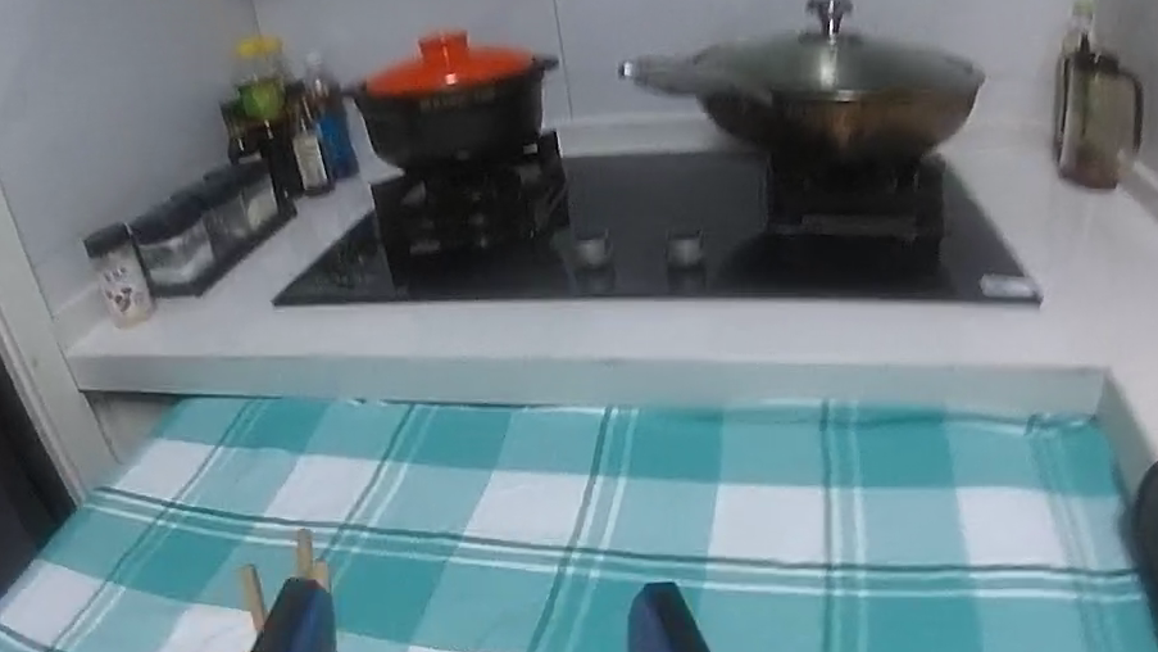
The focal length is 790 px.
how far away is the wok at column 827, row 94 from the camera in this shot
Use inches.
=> 23.7 inches.
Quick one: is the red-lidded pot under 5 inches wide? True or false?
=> False.
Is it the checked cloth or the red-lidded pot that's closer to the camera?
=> The checked cloth.
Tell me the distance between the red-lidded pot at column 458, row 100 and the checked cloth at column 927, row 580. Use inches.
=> 24.7 inches.
